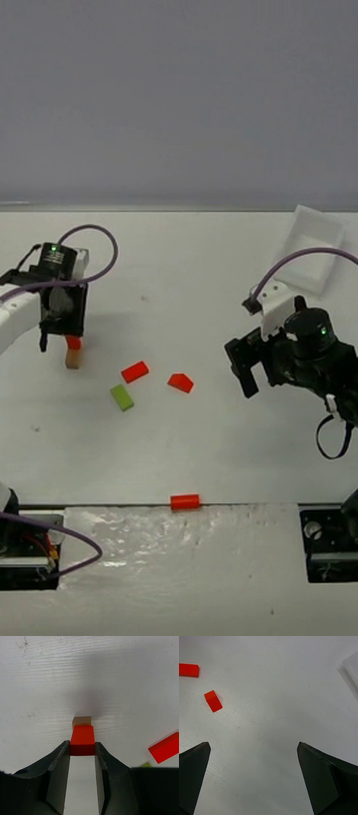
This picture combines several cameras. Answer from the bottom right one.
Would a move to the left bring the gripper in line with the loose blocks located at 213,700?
Yep.
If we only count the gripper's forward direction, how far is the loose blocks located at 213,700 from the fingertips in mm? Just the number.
167
